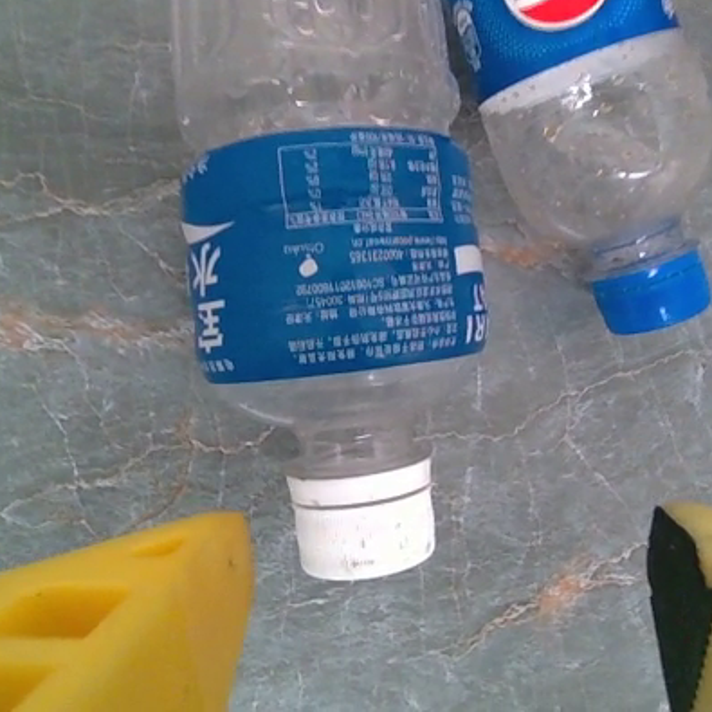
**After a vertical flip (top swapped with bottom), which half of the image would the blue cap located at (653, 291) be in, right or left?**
Right

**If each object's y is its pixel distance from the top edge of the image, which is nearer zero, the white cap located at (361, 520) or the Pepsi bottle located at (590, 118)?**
The Pepsi bottle

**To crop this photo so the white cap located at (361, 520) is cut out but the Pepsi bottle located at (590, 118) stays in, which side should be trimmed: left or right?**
Left

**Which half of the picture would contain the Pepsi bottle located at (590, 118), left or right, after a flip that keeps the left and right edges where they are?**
Right

